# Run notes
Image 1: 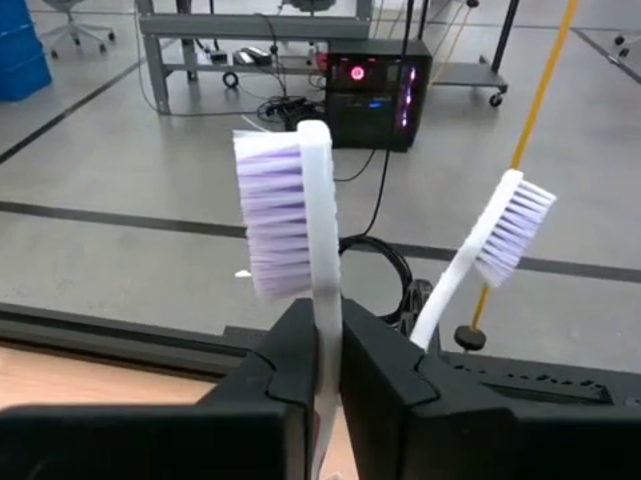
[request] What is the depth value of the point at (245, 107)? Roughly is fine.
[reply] About 9 ft from the camera.
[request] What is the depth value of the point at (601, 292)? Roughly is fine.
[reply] Somewhere near 5 ft.
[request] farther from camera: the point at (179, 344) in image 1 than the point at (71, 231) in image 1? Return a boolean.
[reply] false
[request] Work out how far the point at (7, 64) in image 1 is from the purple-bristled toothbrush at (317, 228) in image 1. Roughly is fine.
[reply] About 11 ft.
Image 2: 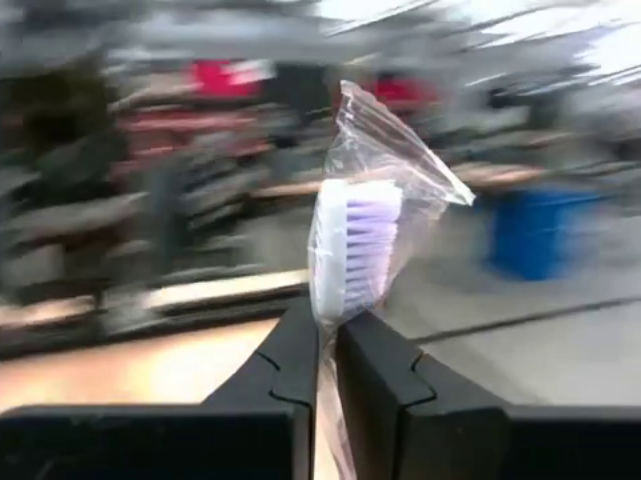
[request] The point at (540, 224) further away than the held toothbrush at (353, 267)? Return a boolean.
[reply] true
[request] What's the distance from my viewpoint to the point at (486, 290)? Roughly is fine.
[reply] It's roughly 10 ft from the lens.
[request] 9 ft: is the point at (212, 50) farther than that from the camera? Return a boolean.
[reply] true
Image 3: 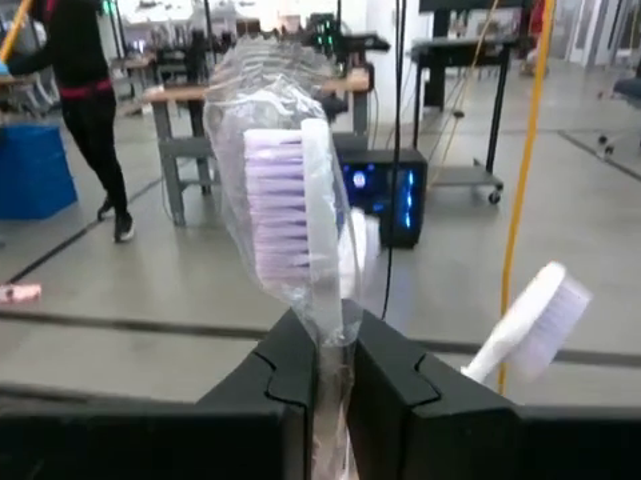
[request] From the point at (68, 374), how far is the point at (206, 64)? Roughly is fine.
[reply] They're about 6 ft apart.
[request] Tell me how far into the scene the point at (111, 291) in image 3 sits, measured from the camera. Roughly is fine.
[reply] I'd estimate 6 ft.
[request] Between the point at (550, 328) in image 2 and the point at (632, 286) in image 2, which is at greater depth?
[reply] The point at (632, 286) in image 2, I'd say.
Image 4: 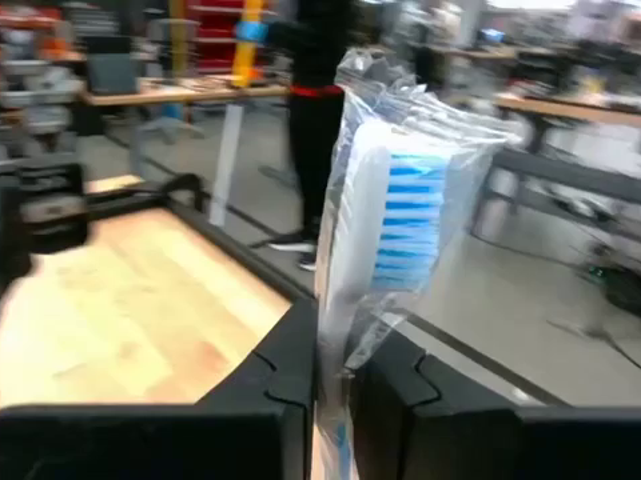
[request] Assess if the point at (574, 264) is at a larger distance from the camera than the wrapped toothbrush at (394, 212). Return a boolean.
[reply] true
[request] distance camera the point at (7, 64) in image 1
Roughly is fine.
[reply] Approximately 8 ft.
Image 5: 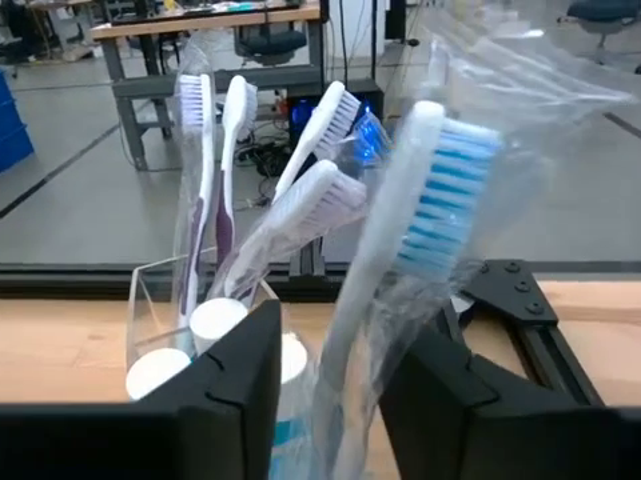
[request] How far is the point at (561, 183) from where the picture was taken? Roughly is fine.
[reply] About 8 ft.
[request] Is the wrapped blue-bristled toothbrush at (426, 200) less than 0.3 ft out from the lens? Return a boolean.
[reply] true
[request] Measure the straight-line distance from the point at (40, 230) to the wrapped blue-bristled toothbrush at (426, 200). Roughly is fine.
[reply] About 7 ft apart.
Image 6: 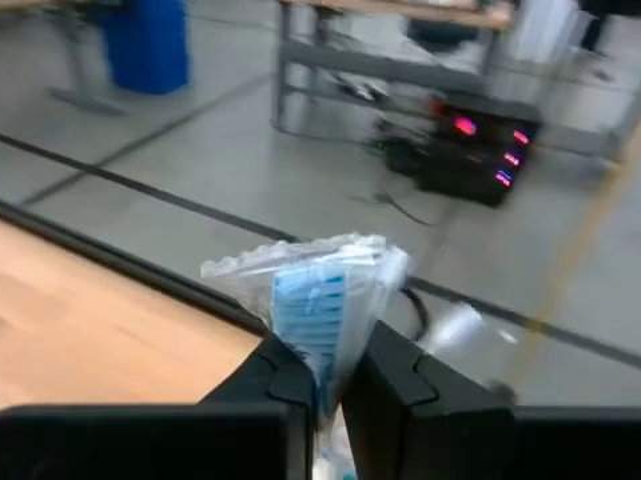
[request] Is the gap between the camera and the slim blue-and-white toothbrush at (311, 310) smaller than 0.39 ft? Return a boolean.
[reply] true
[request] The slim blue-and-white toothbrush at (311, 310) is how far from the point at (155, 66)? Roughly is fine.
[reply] The distance is about 11 ft.
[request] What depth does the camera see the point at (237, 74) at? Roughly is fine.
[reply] Depth: 12 ft.
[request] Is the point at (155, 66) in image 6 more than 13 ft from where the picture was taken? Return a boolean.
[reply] false
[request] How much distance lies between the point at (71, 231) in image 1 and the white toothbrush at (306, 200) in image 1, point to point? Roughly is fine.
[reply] That's roughly 6 ft.
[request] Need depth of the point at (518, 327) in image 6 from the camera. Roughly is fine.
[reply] Approximately 5 ft.
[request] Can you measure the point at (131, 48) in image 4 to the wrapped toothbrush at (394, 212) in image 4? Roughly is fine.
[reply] It's about 8 ft.
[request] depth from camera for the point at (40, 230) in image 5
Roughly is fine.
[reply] Approximately 6 ft.
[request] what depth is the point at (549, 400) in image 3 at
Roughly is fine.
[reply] About 4 ft.
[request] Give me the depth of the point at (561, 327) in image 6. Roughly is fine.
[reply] Roughly 5 ft.
